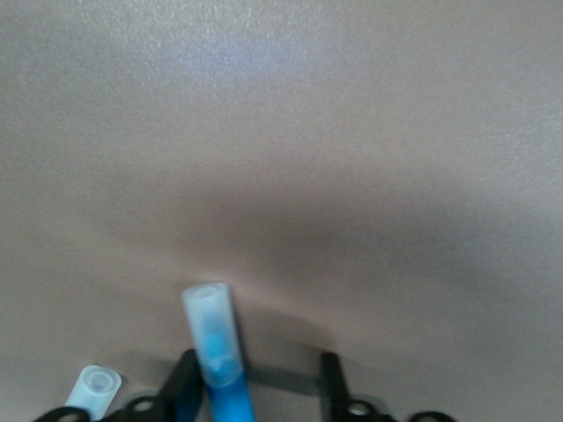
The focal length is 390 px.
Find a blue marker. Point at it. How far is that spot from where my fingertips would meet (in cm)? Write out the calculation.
Where the fingertips would meet: pixel (262, 374), depth: about 16.4 cm
Blue marker: pixel (231, 413), depth: about 14.7 cm
Forward = object depth - fingertip depth = 14.7 - 16.4 = -1.7 cm
Right of the fingertips: about -1.0 cm
Down from the fingertips: about 0.8 cm
Total distance = sqrt(forward^2 + right^2 + down^2) = sqrt((-1.7)^2 + (-1.0)^2 + 0.8^2) = 2.1 cm
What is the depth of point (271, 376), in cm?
15.7
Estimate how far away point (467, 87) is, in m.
0.13
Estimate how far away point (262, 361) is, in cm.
15.5
